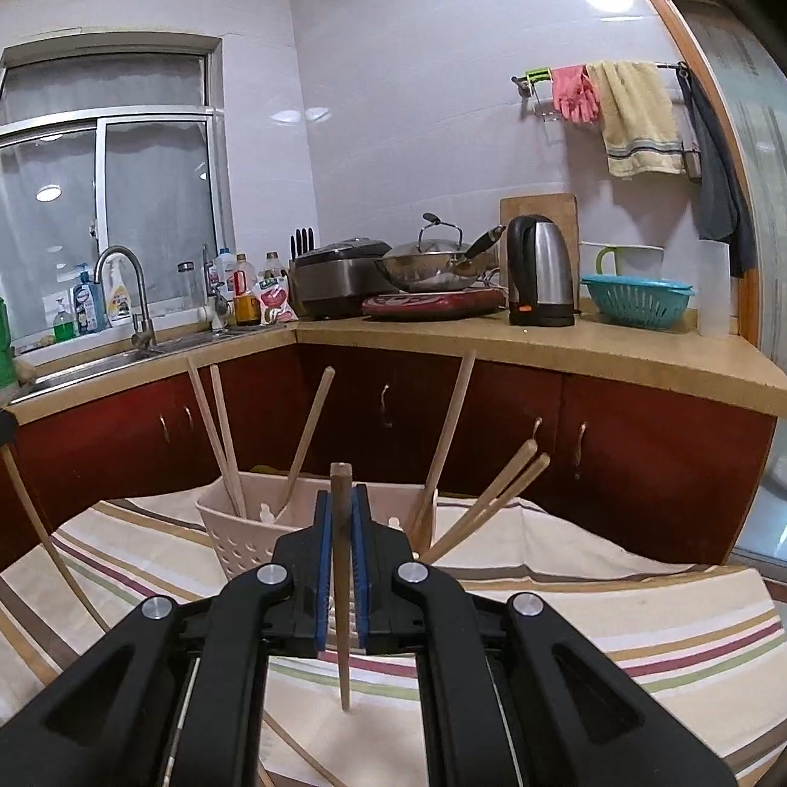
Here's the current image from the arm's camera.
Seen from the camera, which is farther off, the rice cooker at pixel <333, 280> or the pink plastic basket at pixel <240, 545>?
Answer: the rice cooker
